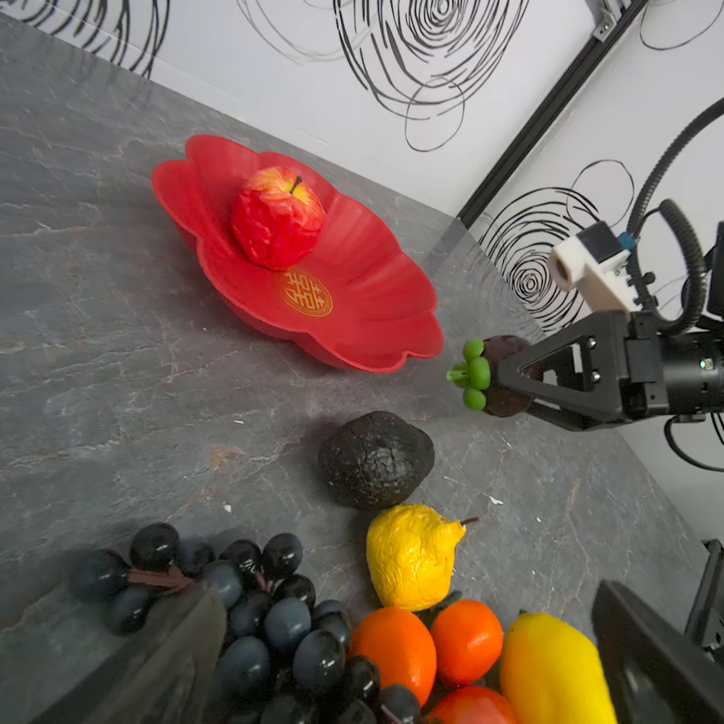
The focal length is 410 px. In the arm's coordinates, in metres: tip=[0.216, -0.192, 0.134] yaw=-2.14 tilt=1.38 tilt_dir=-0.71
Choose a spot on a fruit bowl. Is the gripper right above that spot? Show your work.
Fruit bowl: pixel (350, 303)
Going straight down, the gripper lands at: (250, 698)
Offset right in the image ≈ 0.025 m
Offset up in the image ≈ 0.312 m
Image right, in the arm's axes = (cos(yaw), sin(yaw)) = (cos(-2.14), sin(-2.14)) = (-0.539, -0.842)
Image up, in the arm's axes = (-sin(yaw), cos(yaw)) = (0.842, -0.539)
Move = offset right × image right + offset up × image up = 0.025 × (-0.539, -0.842) + 0.312 × (0.842, -0.539) = (0.249, -0.189) m
Target = tip + move = (0.216, -0.192) + (0.249, -0.189) = (0.465, -0.381) m
Length of the move = √(0.249² + (-0.189)²) = 0.313 m
Lined up (within 0.02 m)? 0.313 ≥ 0.02, so no
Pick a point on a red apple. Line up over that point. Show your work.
Red apple: pixel (278, 212)
Going straight down, the gripper lands at: (250, 698)
Offset right in the image ≈ -0.068 m, after correcting for the viewing angle (in raw pixels, the point is right of the landing spot)
Offset up in the image ≈ 0.279 m
Image right, in the arm's axes = (cos(yaw), sin(yaw)) = (cos(-2.14), sin(-2.14)) = (-0.539, -0.842)
Image up, in the arm's axes = (-sin(yaw), cos(yaw)) = (0.842, -0.539)
Move = offset right × image right + offset up × image up = -0.068 × (-0.539, -0.842) + 0.279 × (0.842, -0.539) = (0.272, -0.093) m
Target = tip + move = (0.216, -0.192) + (0.272, -0.093) = (0.488, -0.285) m
Length of the move = √(0.272² + (-0.093)²) = 0.287 m
Lined up before the move (within 0.02 m)? 0.287 ≥ 0.02, so no
